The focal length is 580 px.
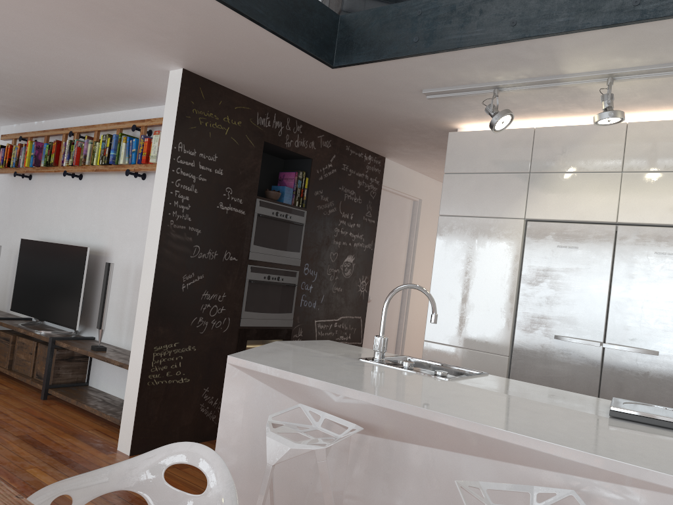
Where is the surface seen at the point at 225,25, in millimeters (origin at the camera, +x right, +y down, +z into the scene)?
(-574, -1173, 3019)

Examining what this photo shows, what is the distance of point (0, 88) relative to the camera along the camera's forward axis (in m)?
4.91

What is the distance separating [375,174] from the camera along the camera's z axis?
562 centimetres

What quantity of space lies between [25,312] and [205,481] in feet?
9.92

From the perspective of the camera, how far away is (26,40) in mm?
3628

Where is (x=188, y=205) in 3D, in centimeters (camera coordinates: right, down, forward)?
(-99, -31, 390)

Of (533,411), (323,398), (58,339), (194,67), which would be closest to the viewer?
(533,411)

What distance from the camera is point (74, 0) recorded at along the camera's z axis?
294 centimetres

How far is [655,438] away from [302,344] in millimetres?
1760

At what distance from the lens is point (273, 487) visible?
227cm

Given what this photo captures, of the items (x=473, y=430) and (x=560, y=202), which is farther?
(x=560, y=202)

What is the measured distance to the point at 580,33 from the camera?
8.57 ft

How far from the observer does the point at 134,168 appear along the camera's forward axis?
468cm

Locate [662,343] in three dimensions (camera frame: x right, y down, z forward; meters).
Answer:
(1.85, 0.52, 3.32)

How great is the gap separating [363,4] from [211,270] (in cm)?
201

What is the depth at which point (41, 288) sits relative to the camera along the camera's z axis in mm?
5297

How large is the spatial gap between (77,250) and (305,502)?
3483mm

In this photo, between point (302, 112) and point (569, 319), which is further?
point (302, 112)

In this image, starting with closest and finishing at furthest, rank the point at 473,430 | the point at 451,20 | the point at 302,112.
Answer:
the point at 473,430 < the point at 451,20 < the point at 302,112

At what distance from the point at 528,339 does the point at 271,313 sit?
1948mm

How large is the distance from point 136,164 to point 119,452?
2.20m

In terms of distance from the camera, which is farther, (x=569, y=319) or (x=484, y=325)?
(x=484, y=325)

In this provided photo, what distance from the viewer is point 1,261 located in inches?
247
